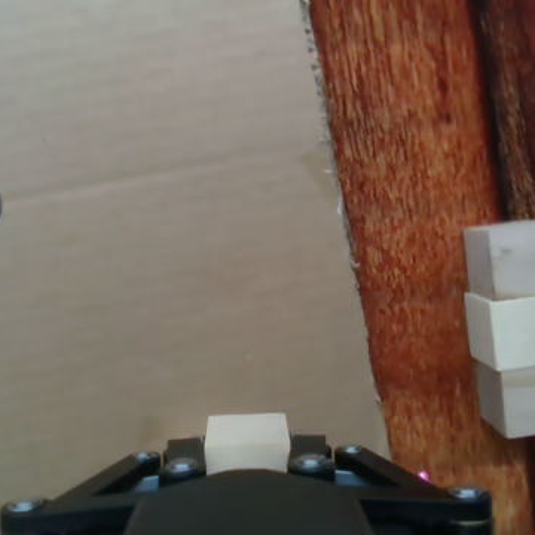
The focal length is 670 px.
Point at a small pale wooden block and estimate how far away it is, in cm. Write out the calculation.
Position in the image: (526, 403)
Edges: (523, 369), (523, 436)
Size in pixels = 436 - 369 = 67 px
Physical size ≈ 2.9 cm
Depth = focal length · physical size / size in pixels = 670 · 2.9 / 67 = 29.0 cm
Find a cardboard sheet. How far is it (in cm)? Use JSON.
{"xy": [2, 357], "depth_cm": 29.7}
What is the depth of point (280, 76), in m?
0.29
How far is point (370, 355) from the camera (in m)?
0.31
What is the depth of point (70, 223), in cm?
29.3
